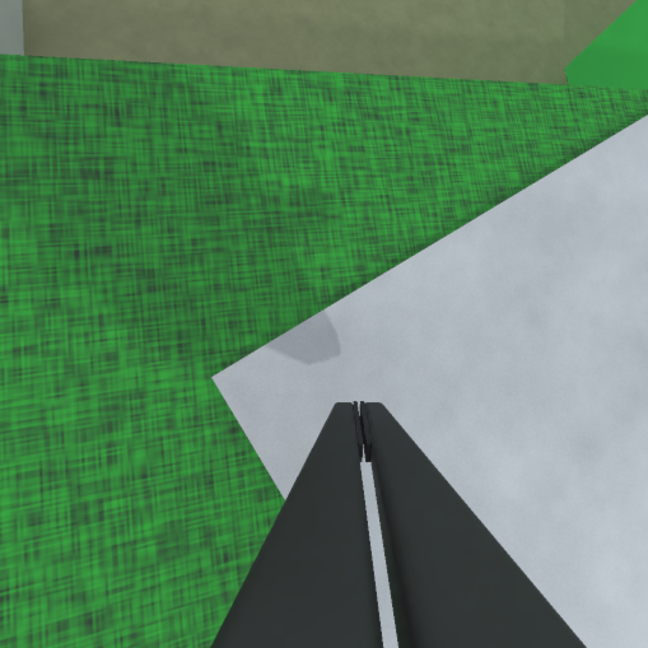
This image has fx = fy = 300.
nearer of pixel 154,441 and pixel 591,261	Pixel 154,441.
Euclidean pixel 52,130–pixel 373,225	0.136 m.
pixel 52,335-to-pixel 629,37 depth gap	0.871 m.
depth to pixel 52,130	0.114 m.
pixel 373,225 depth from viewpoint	0.138 m.
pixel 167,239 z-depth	0.119 m.
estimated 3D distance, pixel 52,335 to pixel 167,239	0.053 m.
